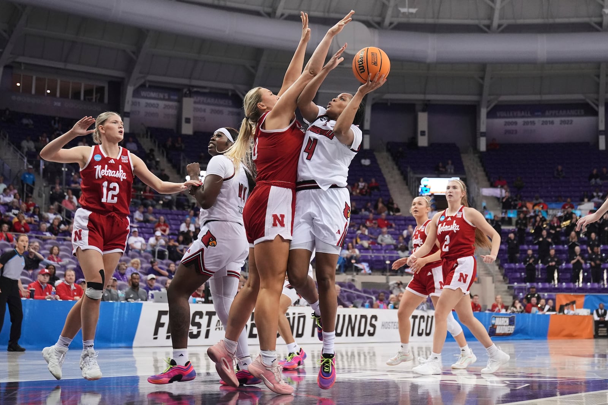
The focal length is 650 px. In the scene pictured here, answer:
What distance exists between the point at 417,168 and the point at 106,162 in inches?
1105

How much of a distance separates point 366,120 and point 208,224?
1143 inches

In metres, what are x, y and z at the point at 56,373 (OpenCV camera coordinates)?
(-2.05, 1.42, 5.42)

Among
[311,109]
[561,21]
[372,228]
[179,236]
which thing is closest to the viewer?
[311,109]

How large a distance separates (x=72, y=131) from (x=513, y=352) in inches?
363

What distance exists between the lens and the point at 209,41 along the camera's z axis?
30047 mm

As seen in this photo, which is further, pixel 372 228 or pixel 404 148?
pixel 404 148

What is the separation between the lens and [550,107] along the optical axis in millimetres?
35719

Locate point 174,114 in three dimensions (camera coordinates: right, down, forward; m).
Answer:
(-6.39, -4.39, 32.34)

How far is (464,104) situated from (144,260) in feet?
79.2

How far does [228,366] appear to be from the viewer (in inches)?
197

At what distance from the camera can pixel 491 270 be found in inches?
966

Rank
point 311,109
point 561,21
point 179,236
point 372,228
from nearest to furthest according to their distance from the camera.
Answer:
1. point 311,109
2. point 179,236
3. point 372,228
4. point 561,21

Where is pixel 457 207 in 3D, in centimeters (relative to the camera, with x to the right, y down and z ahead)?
(179, 6, 764)

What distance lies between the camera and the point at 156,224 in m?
20.2

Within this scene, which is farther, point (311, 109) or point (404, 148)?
point (404, 148)

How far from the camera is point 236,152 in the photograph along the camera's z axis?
5676 mm

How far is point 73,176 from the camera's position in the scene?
21.9 meters

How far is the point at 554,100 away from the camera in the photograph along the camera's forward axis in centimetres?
3494

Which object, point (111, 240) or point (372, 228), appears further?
point (372, 228)

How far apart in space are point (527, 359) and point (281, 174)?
638 cm

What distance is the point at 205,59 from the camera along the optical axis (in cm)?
3061

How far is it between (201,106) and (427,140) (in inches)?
484
